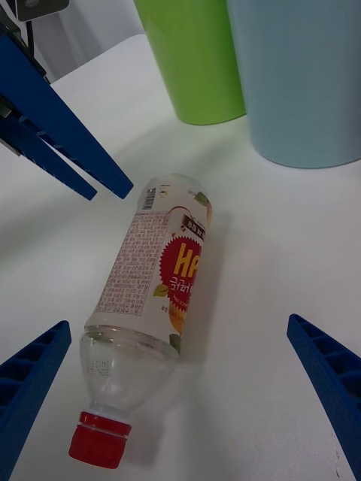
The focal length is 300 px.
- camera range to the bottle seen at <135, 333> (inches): 7.1
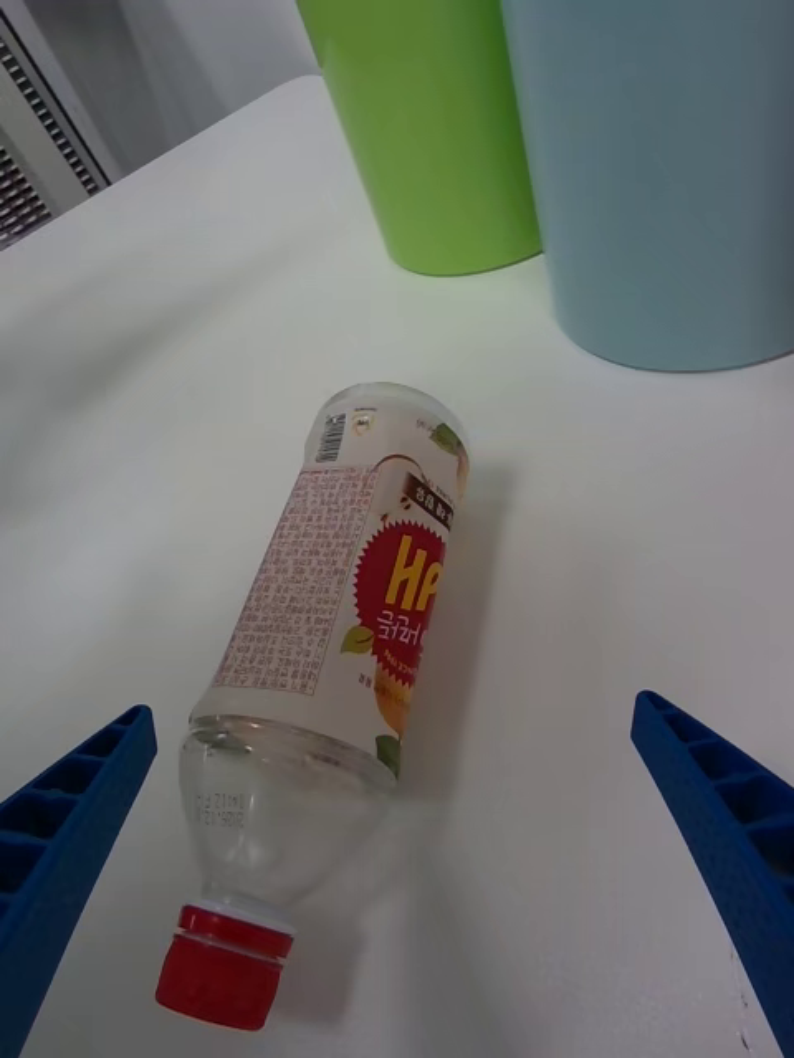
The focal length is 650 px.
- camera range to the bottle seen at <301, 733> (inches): 7.1
